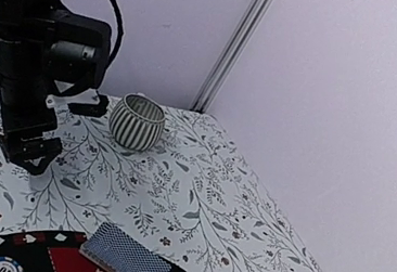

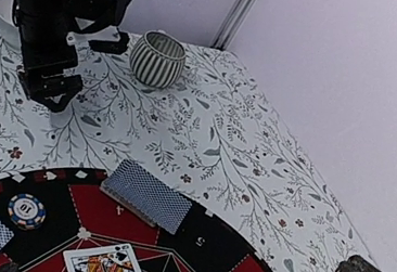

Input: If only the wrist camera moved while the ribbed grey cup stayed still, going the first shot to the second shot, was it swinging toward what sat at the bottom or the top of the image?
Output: the bottom
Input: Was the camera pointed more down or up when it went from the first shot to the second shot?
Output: down
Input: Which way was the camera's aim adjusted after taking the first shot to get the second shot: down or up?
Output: down
